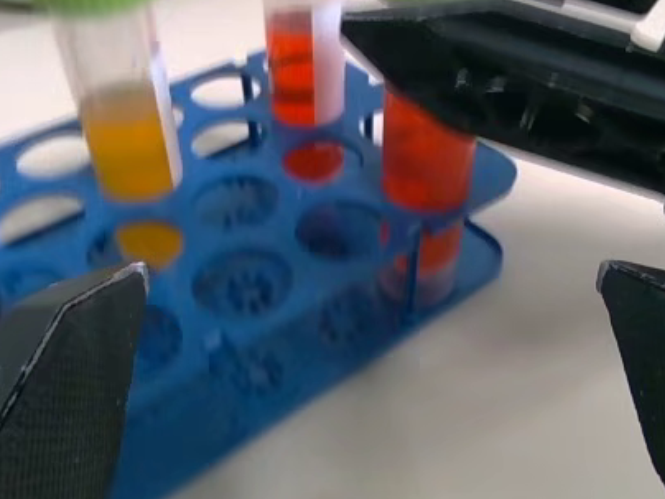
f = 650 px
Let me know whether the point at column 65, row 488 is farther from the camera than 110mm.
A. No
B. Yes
A. No
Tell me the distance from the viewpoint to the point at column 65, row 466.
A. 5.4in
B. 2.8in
B. 2.8in
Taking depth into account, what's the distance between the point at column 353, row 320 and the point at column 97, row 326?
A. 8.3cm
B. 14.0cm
B. 14.0cm
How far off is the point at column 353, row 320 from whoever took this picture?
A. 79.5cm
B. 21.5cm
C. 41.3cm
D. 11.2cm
B. 21.5cm
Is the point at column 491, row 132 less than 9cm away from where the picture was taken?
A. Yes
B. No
B. No
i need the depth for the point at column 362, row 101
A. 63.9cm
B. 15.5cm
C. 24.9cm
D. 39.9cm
C. 24.9cm
